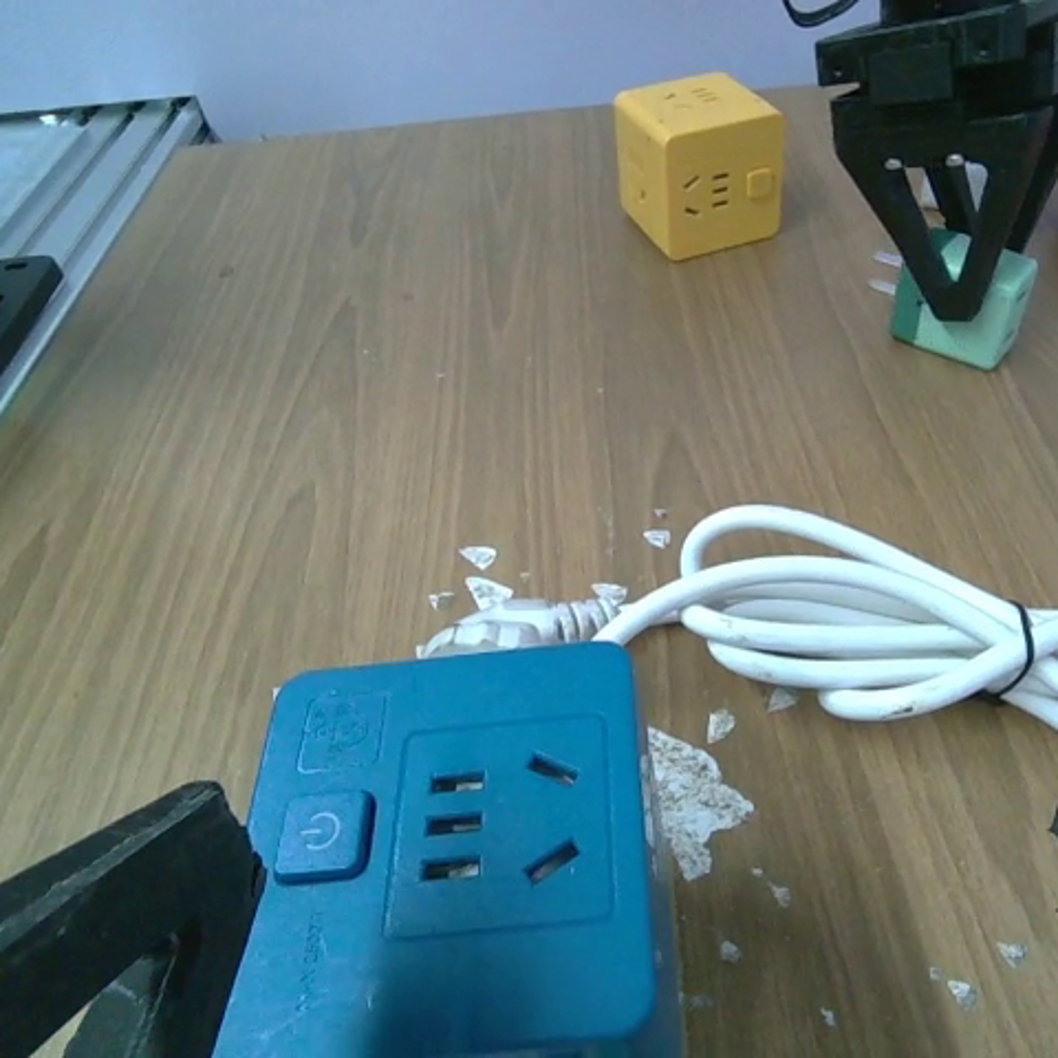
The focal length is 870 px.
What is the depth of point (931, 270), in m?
0.310
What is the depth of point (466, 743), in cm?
13.2
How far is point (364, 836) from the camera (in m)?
0.122
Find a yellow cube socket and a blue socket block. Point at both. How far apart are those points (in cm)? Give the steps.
Yellow cube socket: pixel (699, 137), depth ~ 36.6 cm
Blue socket block: pixel (459, 843), depth ~ 12.1 cm
Gap across the image ~ 21.8 cm
Depth gap = 36.6 - 12.1 = 24.5 cm
Total distance = sqrt(gap across the image**2 + depth gap**2) = sqrt(21.8**2 + 24.5**2) = 32.8 cm
